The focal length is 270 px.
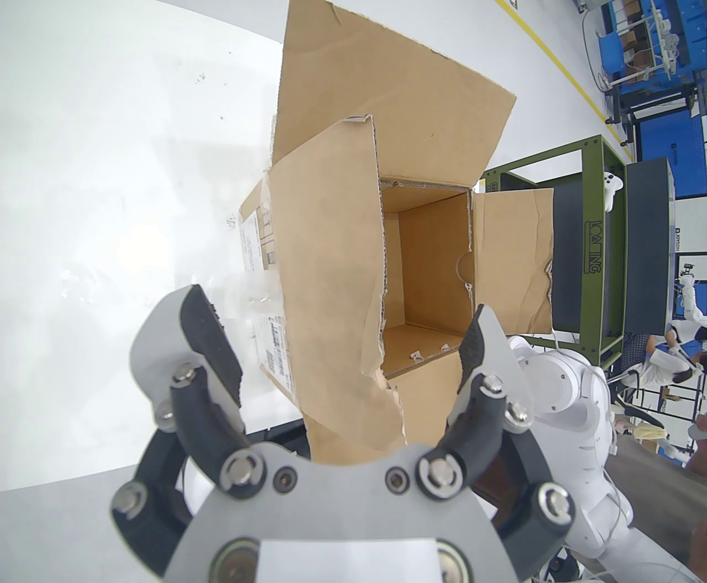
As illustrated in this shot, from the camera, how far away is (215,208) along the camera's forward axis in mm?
354

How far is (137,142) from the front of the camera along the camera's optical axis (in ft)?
0.993

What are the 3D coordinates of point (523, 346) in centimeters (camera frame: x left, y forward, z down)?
(-28.3, 40.1, 8.0)

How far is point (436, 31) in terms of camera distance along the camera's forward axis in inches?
59.10

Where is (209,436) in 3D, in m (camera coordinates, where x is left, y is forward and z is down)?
(0.034, 0.066, 0.037)

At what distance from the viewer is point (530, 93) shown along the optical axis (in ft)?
6.983

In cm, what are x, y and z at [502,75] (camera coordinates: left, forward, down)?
(-124.7, 191.5, -171.1)

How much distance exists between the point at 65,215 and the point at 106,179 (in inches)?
2.37

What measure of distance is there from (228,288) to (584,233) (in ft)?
3.426

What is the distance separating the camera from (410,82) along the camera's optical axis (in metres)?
0.237

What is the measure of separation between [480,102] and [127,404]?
55.2cm

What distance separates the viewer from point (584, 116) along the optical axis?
282.9 cm

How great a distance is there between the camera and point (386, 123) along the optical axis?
0.256m

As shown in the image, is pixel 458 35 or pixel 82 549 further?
pixel 458 35

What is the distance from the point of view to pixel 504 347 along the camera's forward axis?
3.86 inches

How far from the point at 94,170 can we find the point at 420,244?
47.6 cm

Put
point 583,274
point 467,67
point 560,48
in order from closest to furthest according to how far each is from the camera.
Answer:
point 467,67 < point 583,274 < point 560,48

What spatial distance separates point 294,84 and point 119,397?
0.383 m

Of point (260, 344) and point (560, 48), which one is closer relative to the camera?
point (260, 344)

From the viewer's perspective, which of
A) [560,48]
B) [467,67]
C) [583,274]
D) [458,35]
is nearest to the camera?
[467,67]

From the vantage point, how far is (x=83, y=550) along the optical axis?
28.4cm

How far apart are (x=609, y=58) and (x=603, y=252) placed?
15.202 feet

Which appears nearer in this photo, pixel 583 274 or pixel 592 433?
pixel 592 433
